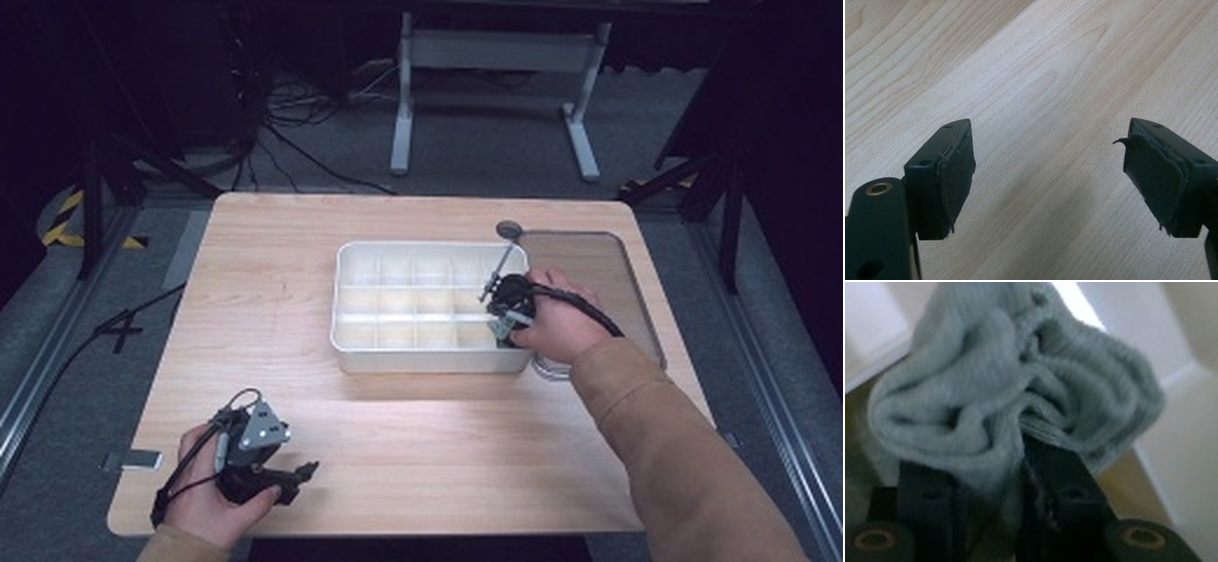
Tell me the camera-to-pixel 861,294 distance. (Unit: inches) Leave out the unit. 5
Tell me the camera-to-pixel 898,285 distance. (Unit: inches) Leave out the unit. 5
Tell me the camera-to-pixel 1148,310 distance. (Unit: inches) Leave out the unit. 6
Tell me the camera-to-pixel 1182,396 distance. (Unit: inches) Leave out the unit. 6
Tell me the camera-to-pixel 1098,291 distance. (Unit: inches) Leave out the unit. 6
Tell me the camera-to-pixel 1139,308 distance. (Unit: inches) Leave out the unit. 6
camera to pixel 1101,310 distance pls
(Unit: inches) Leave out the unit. 6
